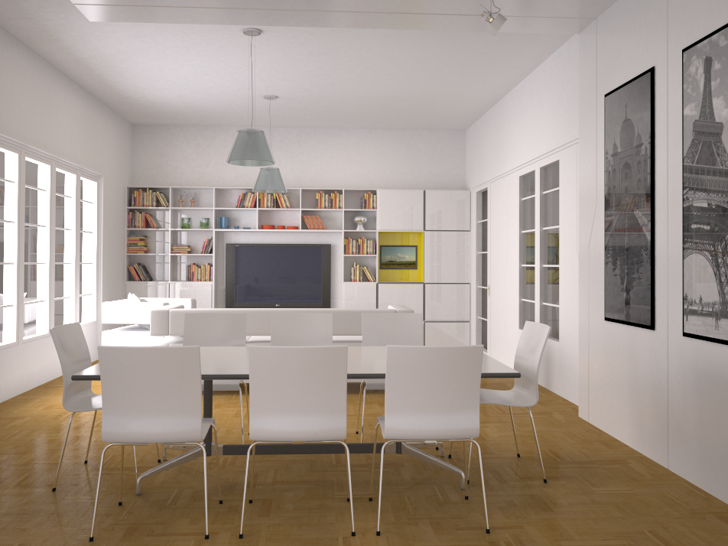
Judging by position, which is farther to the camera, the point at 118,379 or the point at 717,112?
the point at 717,112

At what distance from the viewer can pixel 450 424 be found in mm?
3350

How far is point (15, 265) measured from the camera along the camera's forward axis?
6.63 m

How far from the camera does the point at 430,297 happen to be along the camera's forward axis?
10.7 meters

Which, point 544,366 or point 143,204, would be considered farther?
point 143,204

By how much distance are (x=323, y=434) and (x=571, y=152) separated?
4316 mm

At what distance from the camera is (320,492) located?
394 cm

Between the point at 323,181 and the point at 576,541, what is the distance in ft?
27.3

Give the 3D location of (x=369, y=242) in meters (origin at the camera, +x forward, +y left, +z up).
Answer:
(10.67, -0.09, 0.49)

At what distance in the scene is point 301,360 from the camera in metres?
3.23

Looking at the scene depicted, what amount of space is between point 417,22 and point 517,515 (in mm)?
3912

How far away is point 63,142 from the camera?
7.77 metres

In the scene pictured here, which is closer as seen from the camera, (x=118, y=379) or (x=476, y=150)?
(x=118, y=379)

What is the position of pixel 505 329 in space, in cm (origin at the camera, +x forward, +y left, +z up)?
(880, -182, -72)

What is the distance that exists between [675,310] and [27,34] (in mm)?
6172

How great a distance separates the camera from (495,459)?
4.62m

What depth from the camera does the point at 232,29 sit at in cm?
628

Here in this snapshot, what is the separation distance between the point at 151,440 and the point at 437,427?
4.52 feet

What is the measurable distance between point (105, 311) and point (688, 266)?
6.38 metres

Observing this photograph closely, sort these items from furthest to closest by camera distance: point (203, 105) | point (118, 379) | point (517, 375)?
point (203, 105) → point (517, 375) → point (118, 379)

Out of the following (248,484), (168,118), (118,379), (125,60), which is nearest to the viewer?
(118,379)

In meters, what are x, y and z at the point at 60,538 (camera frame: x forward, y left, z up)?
(3.26, 1.44, -1.27)

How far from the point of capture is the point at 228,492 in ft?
12.9
